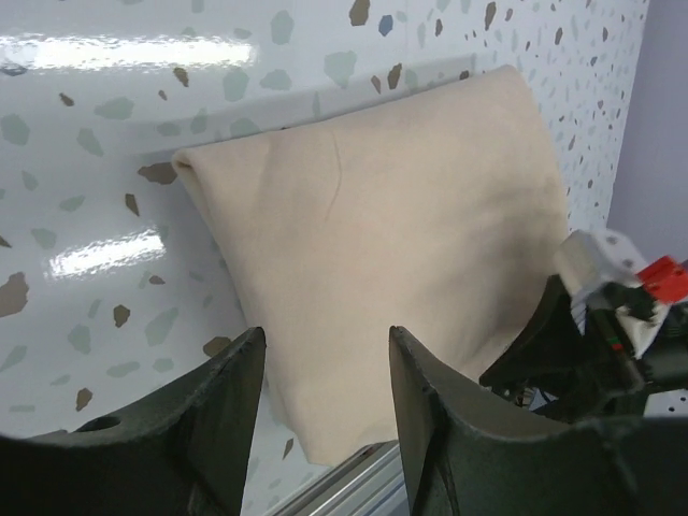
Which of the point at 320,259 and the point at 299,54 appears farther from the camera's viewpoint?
the point at 299,54

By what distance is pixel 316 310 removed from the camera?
0.735 feet

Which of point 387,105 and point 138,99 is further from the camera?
point 387,105

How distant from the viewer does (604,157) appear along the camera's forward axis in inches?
25.38

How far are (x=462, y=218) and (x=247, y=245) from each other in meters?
0.161

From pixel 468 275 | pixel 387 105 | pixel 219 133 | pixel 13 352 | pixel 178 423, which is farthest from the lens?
pixel 468 275

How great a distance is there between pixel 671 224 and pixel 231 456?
2.705 feet

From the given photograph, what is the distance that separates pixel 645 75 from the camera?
64.8 centimetres

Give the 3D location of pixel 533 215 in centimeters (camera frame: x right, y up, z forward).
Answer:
(15.2, 3.8, 34.6)

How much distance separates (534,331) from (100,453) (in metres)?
0.329

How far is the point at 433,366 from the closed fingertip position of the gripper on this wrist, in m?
0.053

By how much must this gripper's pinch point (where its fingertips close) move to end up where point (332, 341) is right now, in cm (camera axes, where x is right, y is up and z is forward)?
(-0.2, -2.0, 8.6)

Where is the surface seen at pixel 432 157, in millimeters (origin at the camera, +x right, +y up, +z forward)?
(52, 66, 265)

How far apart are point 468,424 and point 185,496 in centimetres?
4.9

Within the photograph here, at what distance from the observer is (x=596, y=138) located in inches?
23.64

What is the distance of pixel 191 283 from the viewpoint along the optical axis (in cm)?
24.7

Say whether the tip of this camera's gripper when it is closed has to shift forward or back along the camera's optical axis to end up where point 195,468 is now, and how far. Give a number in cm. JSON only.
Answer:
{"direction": "back", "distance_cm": 7.3}

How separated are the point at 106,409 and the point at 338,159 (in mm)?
189

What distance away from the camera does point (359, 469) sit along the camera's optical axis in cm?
41.5

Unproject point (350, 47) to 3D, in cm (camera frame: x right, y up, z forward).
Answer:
(0.0, 14.3, 27.8)

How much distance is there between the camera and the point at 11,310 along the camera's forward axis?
0.190 metres

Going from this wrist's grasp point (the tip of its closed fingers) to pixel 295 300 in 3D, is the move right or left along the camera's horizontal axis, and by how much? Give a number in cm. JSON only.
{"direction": "left", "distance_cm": 2.0}

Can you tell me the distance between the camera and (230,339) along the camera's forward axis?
0.901 ft

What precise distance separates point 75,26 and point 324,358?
195mm

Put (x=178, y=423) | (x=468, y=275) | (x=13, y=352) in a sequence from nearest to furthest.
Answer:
(x=178, y=423)
(x=13, y=352)
(x=468, y=275)

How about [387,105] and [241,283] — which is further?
[387,105]

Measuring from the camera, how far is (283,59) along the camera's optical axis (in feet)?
0.813
